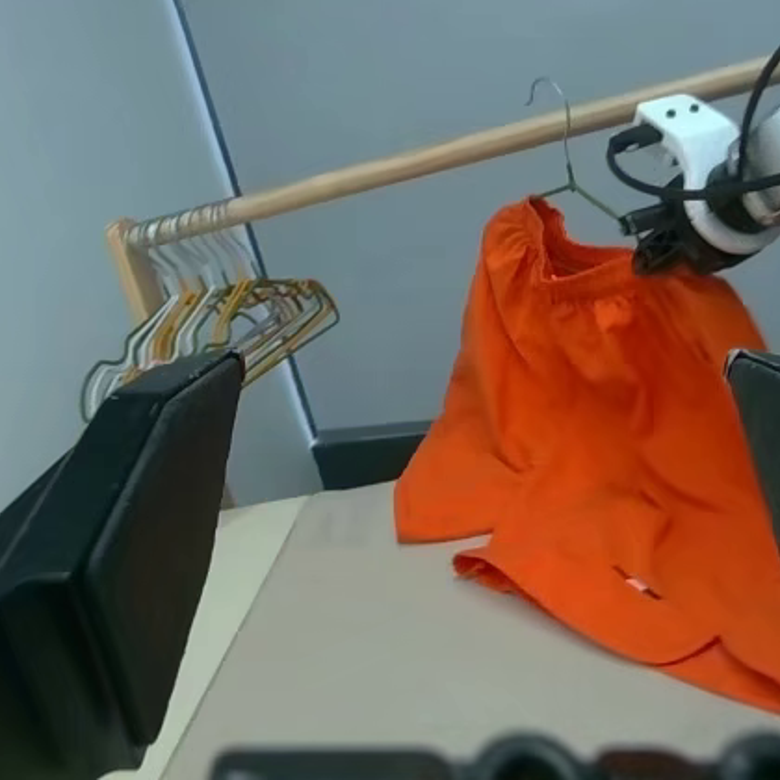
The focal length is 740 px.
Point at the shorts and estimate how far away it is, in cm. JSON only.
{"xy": [602, 392], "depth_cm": 59.2}
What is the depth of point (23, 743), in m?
0.062
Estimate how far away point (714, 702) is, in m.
0.373
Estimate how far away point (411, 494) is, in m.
0.653
